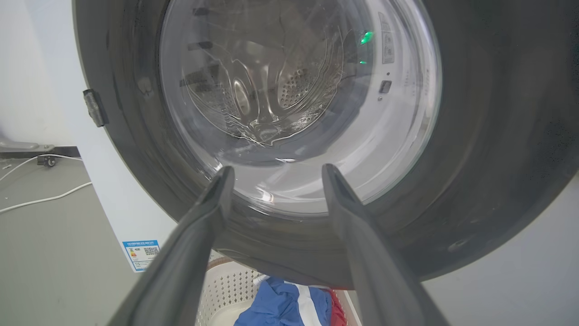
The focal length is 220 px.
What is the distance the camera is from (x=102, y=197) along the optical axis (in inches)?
15.24

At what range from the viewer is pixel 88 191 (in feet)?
2.516

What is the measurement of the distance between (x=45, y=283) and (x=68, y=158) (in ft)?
2.013

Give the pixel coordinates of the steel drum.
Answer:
[290,90]

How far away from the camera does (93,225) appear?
25.68 inches

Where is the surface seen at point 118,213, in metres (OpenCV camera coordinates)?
(-0.319, 0.108, 0.412)

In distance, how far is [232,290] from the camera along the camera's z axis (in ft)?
1.576

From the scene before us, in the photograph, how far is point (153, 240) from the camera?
0.464 m

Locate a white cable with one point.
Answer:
(40, 201)

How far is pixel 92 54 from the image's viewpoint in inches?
9.45

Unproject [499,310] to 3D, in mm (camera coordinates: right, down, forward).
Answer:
(554, 402, 539)

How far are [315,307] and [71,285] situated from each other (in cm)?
58.1

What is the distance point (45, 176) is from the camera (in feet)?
2.651

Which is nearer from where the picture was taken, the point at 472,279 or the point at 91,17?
the point at 91,17

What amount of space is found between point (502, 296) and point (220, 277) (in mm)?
757

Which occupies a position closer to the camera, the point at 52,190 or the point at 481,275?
the point at 481,275

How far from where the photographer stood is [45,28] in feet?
0.810

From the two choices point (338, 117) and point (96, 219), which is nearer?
point (338, 117)

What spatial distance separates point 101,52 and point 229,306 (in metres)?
0.521
